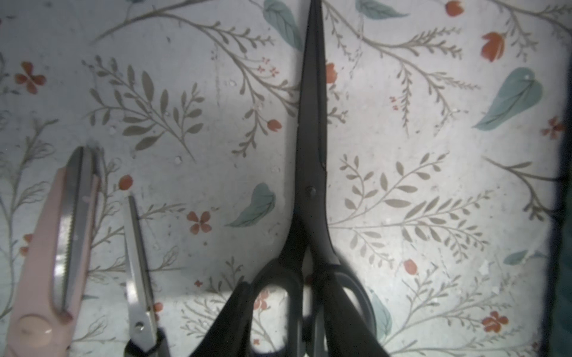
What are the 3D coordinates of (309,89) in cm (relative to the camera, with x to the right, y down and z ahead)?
(1.1, -3.7, 8.8)

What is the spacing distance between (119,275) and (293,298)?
9.0 cm

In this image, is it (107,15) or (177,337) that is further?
(177,337)

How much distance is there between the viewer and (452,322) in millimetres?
112

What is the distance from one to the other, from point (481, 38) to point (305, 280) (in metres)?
0.133

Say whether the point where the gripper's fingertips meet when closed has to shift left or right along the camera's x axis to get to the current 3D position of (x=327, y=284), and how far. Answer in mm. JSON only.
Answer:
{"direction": "right", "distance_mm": 18}

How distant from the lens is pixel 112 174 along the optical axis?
3.71 inches

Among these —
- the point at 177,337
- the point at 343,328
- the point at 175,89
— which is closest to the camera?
the point at 343,328

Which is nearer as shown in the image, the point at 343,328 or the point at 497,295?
the point at 343,328

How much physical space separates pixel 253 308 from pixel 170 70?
11.7cm

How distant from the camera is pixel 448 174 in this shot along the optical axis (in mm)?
98

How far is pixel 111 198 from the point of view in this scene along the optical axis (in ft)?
0.315

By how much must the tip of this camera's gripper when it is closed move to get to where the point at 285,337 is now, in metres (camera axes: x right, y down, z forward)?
(0.000, 0.033, 0.016)

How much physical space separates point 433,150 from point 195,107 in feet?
0.371

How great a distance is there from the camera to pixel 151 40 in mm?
85

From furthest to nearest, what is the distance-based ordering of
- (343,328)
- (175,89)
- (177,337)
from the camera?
(177,337) → (175,89) → (343,328)

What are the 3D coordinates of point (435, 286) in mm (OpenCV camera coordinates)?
(81, 55, 108)

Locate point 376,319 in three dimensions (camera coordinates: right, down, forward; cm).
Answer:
(5.0, 7.4, 11.1)

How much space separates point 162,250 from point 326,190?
8.7 centimetres

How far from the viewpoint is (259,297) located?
4.21 inches

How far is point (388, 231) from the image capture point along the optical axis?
103 mm

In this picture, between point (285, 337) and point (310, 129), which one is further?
point (285, 337)

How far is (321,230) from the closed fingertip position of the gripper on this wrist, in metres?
0.032

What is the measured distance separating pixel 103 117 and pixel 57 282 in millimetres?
80

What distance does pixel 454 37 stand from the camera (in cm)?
8.8

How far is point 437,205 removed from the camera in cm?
10.1

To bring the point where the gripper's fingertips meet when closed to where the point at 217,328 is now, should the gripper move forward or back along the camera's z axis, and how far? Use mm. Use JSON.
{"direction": "back", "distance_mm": 30}
